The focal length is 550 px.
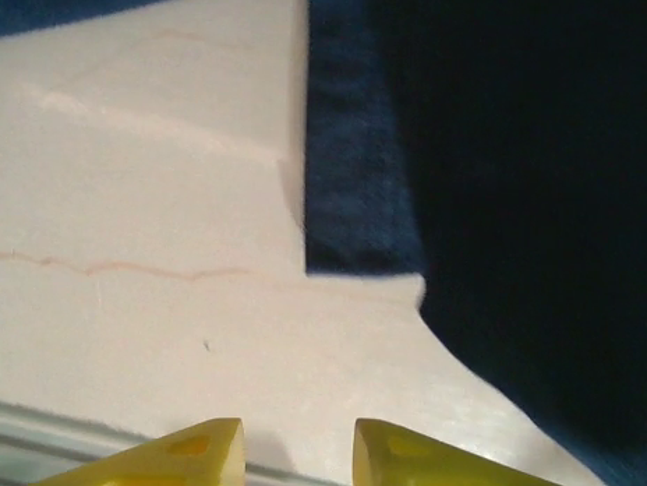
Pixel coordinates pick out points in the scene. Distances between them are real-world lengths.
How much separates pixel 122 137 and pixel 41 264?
0.170ft

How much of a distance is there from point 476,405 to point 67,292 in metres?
0.135

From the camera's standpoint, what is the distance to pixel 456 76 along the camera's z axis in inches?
4.68

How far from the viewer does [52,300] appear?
166 millimetres

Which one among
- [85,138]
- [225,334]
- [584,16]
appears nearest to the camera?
[584,16]

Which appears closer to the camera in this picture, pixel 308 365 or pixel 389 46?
pixel 389 46

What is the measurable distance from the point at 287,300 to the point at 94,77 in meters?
0.079

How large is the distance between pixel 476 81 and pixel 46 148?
10.6cm

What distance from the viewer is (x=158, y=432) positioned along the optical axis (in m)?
0.197

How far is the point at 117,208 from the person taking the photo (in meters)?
0.147

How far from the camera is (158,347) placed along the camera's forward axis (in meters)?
0.174

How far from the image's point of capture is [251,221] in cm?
14.7

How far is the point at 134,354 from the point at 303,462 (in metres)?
0.075

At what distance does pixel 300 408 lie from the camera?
18.6 cm

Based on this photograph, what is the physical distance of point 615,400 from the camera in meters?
0.096

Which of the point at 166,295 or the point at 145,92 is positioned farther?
the point at 166,295

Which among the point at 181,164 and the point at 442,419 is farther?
the point at 442,419

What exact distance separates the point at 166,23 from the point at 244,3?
18 millimetres

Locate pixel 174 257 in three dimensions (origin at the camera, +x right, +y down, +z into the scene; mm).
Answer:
(-43, 4, 155)

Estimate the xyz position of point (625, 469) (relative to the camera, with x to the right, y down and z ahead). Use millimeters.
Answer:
(51, 39, 95)

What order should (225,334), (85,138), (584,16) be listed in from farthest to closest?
(225,334)
(85,138)
(584,16)

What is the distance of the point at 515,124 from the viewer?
0.395ft

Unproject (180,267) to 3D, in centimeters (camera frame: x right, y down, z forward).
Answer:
(-4.1, 0.7, 15.6)
